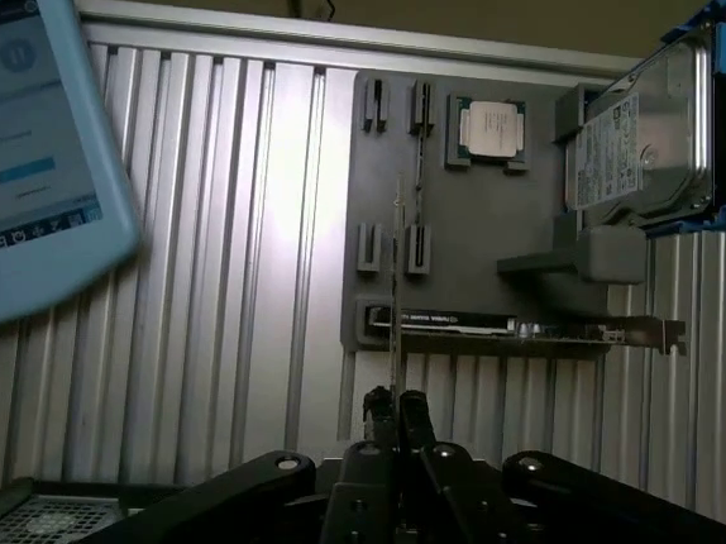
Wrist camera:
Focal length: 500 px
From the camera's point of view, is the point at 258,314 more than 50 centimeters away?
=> no
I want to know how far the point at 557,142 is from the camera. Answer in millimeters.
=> 388 millimeters
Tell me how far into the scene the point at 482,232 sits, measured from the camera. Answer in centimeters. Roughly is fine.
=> 38 centimeters
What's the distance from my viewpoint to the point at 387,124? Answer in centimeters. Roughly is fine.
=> 38 centimeters
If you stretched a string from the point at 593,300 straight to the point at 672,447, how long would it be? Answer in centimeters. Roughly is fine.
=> 13 centimeters
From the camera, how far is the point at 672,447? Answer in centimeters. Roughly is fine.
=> 40 centimeters
